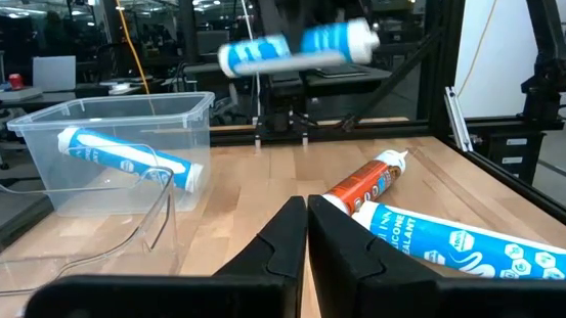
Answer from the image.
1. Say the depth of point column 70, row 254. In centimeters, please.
41.6 centimeters
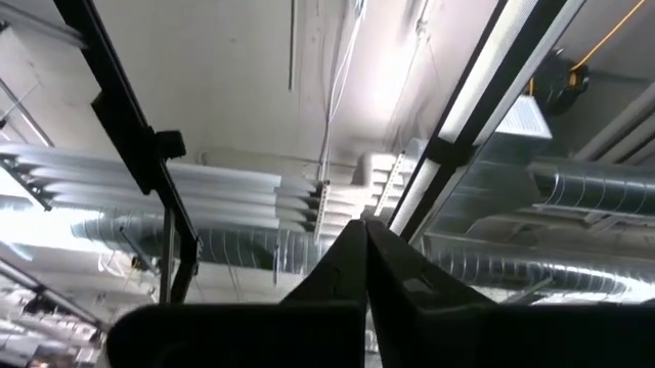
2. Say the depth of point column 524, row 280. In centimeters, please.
315.6 centimeters
